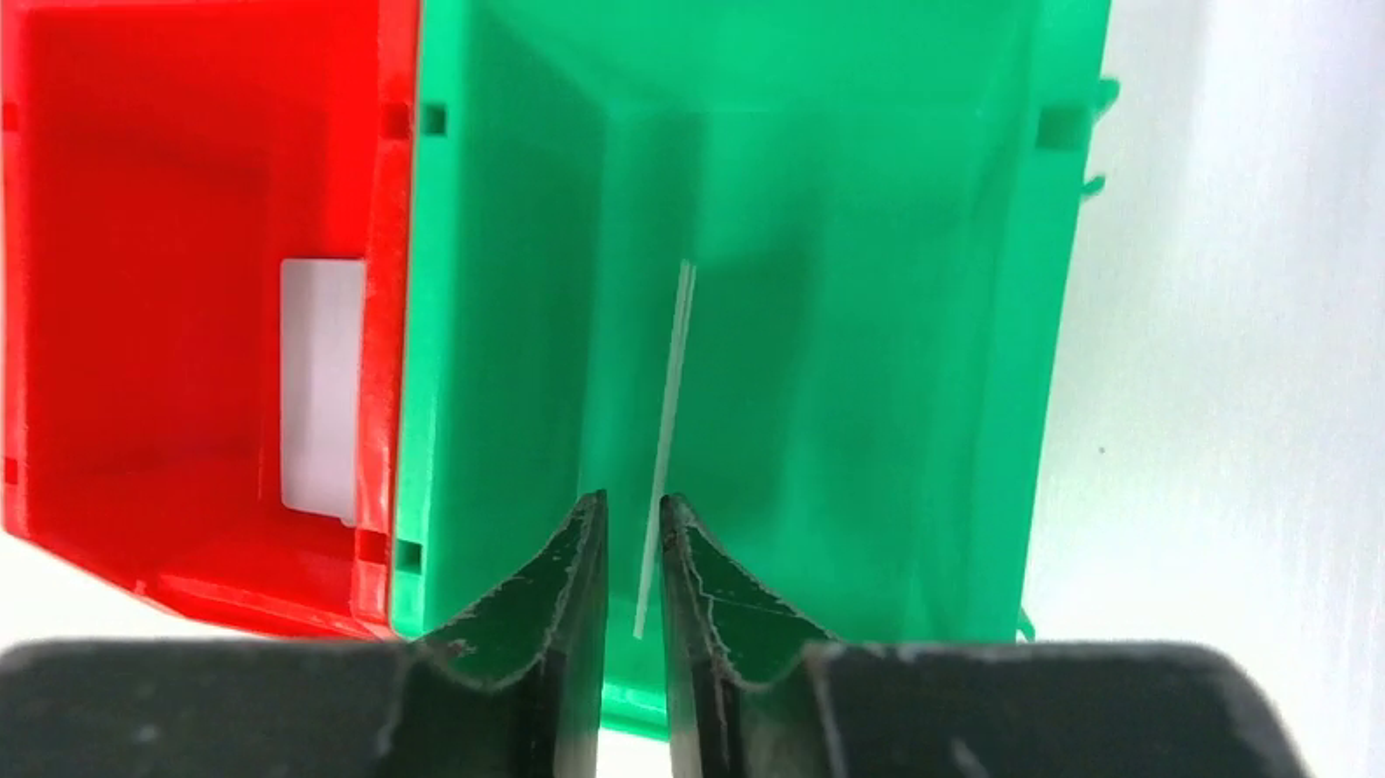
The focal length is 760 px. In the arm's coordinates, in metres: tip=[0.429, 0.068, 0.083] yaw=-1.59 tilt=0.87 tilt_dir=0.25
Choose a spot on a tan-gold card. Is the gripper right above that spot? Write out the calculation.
Tan-gold card: at (667, 437)
Where the gripper would land: (707, 468)
Error right in the picture ≈ -0.012 m
Error up in the picture ≈ 0.009 m
Picture right, in the arm's axes = (cos(yaw), sin(yaw)) = (cos(-1.59), sin(-1.59)) = (-0.019, -1.000)
Picture up, in the arm's axes = (-sin(yaw), cos(yaw)) = (1.000, -0.019)
Move = error right · picture right + error up · picture up = -0.012 · (-0.019, -1.000) + 0.009 · (1.000, -0.019) = (0.009, 0.012) m
New position = tip + move = (0.429, 0.068) + (0.009, 0.012) = (0.438, 0.080) m
Distance to move = √(0.009² + 0.012²) = 0.015 m
Lined up (within 0.02 m)? 0.015 < 0.02, so yes
